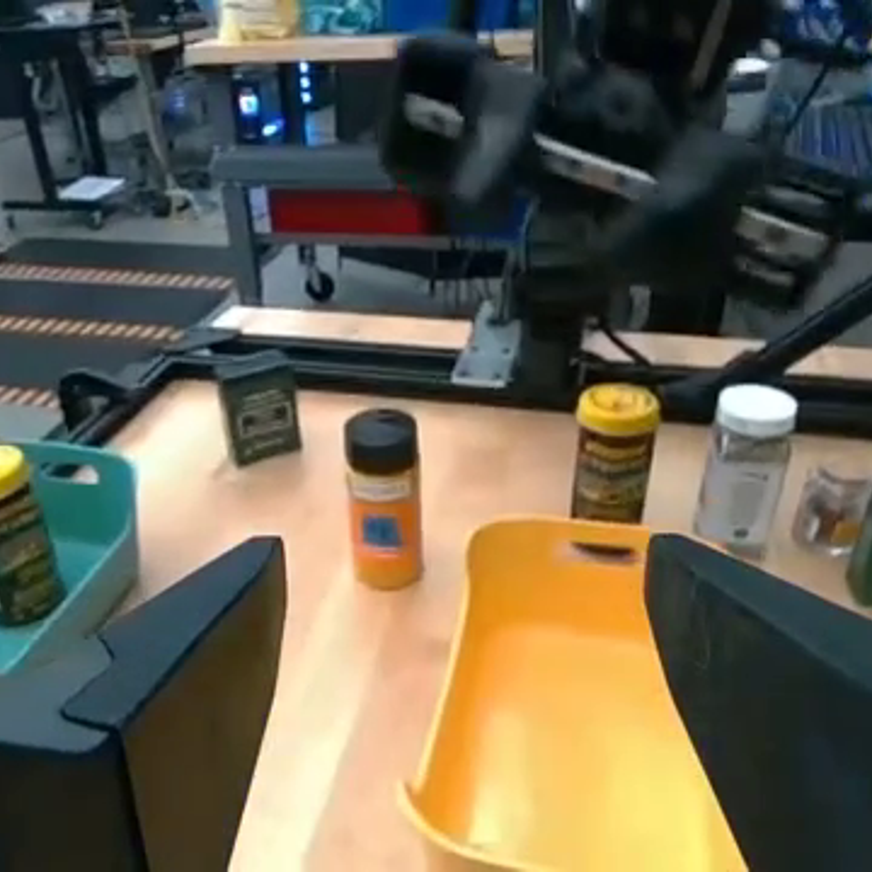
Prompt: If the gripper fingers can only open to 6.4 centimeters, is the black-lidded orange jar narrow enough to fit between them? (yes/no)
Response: yes

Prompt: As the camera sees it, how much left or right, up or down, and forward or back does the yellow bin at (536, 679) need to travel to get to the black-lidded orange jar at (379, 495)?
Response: left 8.9 centimeters, up 10.1 centimeters and forward 4.0 centimeters

